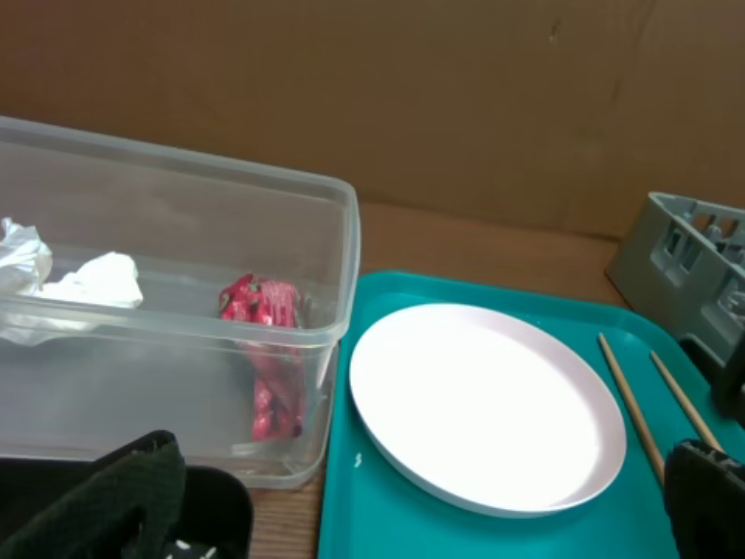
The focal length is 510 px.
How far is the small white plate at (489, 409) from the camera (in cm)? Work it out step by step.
True size ≈ 18.1 cm
Edges: (356, 347), (615, 476)
Size in the image = √((615 - 356)² + (476 - 347)²) = 289 px
Depth = focal length · true size / size in the image = 510 · 18.1 / 289 = 31.9 cm
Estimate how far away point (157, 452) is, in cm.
8.7
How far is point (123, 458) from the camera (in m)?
0.08
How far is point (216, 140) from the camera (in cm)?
55.7
